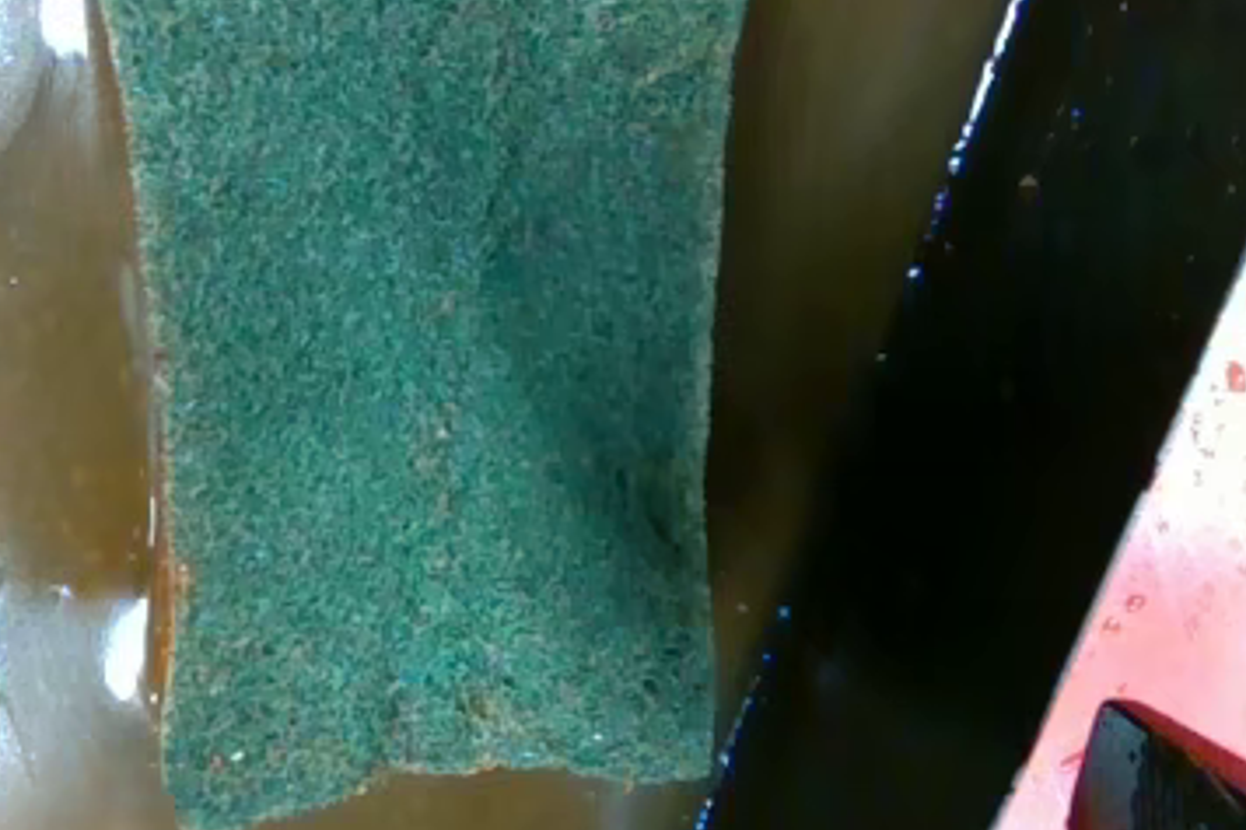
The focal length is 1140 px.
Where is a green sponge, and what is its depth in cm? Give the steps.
Pixel: (425, 257)
Endpoints: (146, 285), (716, 256)
Size in the image = √((716 - 146)² + (285 - 256)²) = 571 px
Physical size ≈ 5.9 cm
Depth = focal length · physical size / size in the image = 1140 · 5.9 / 571 = 11.8 cm
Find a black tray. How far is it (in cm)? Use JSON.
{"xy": [1072, 330], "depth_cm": 10.6}
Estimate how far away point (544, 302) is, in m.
0.12
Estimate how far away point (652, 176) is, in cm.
11.8
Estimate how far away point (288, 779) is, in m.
0.13
